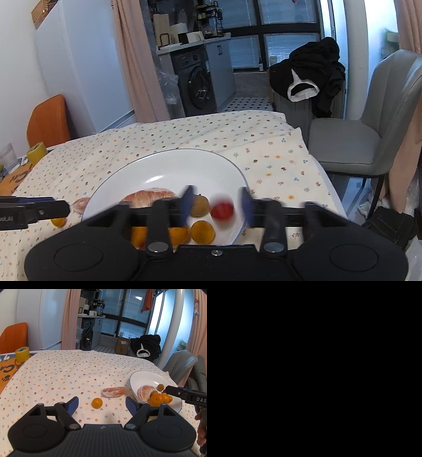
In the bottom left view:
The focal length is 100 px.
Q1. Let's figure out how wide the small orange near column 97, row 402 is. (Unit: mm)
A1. 25

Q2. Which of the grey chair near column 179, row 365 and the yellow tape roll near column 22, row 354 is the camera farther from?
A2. grey chair

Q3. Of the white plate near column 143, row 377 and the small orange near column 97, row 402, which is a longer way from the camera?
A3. white plate

